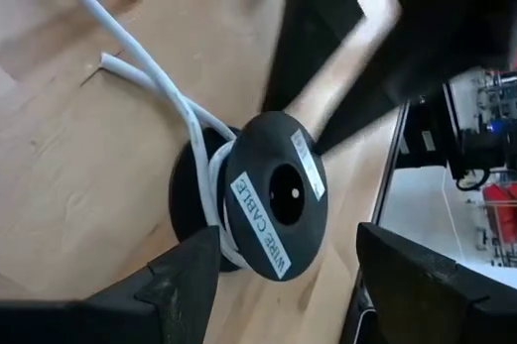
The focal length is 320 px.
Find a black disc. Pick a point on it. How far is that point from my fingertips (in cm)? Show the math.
Where the fingertips would meet: at (284, 237), depth ≈ 11.0 cm
Black disc: at (267, 172), depth ≈ 11.8 cm
Forward = object depth − fingertip depth = 11.8 − 11.0 = 0.8 cm
Right of the fingertips ≈ -0.6 cm
Down from the fingertips ≈ -2.2 cm
Straight-line distance = √(forward² + right² + down²) = √(0.8² + (-0.6)² + (-2.2)²) = 2.4 cm
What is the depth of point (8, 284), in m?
0.08
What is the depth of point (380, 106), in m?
0.12
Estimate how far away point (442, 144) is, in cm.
56.3
